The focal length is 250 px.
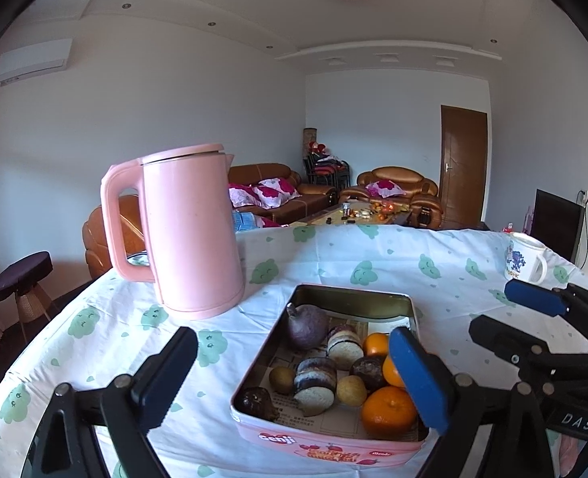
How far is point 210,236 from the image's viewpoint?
30.3cm

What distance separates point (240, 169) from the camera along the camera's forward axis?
2.999 m

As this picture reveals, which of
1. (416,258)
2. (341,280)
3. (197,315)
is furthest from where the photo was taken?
(416,258)

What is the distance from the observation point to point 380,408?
14.5 cm

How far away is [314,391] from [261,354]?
59 millimetres

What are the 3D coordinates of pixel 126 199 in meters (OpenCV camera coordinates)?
(-0.968, -0.253, 1.168)

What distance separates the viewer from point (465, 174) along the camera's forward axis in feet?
11.198

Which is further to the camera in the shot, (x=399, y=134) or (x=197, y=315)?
(x=399, y=134)

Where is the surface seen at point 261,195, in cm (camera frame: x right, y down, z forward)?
(-36.0, -49.4, 273.2)

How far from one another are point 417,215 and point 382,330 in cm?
317.9

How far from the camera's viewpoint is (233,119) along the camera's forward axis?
301.4cm

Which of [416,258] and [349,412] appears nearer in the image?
[349,412]

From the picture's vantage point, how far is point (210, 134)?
9.004ft

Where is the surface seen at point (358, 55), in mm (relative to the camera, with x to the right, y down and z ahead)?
(1062, -3099, 3164)

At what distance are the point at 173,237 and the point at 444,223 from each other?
4.458m

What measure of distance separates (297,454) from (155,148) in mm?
2728

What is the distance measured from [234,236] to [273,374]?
0.212 metres

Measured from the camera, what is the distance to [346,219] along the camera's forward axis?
6.492 feet

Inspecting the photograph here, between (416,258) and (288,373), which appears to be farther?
(416,258)

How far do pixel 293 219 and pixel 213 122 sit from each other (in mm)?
1623

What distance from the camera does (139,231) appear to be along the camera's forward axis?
102.6 centimetres

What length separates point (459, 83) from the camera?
2.918 meters

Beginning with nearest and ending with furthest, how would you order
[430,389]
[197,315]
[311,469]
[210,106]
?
[430,389]
[311,469]
[197,315]
[210,106]
